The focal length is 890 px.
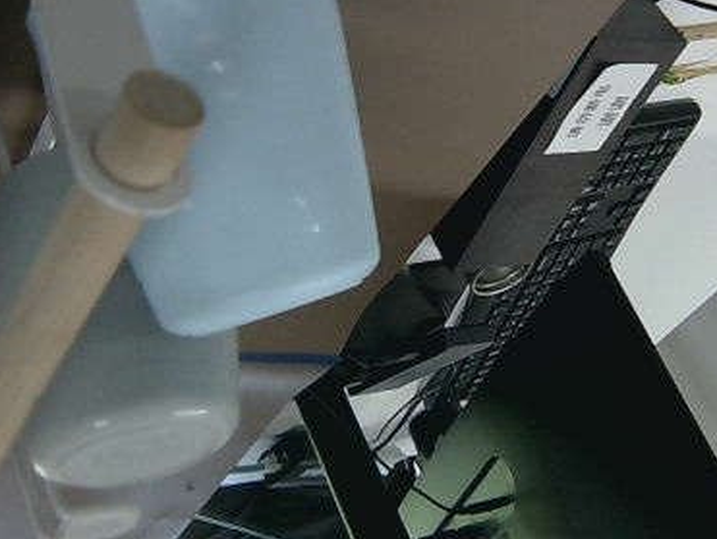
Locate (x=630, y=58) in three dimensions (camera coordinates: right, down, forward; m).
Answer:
(0.169, -0.131, 0.535)

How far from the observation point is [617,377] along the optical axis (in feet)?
1.819

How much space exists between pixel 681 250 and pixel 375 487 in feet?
1.536

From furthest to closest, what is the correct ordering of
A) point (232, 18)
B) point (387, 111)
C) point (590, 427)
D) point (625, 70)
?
point (590, 427)
point (625, 70)
point (387, 111)
point (232, 18)

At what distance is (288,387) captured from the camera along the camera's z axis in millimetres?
637

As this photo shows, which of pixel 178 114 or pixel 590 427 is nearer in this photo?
pixel 178 114

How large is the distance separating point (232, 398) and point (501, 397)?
444mm

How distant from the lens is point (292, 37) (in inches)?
8.25

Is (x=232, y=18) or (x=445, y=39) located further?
(x=445, y=39)

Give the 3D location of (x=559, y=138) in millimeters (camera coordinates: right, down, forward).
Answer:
(133, -87, 579)

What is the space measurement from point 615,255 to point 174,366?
750 mm

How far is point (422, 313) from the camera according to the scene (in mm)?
748

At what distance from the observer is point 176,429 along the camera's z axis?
0.813 feet

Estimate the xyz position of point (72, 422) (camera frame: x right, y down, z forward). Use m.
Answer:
(-0.072, 0.038, 0.241)

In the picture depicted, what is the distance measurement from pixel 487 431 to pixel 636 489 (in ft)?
0.545

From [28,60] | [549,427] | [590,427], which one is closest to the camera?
[28,60]

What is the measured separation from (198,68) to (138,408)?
9.1 cm

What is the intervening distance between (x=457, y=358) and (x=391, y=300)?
0.465ft

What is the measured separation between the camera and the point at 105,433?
24.3cm

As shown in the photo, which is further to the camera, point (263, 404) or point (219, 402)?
point (263, 404)

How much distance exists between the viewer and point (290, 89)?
0.209m

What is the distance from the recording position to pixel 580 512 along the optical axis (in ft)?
1.950

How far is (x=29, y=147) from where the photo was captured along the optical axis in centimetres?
37.1
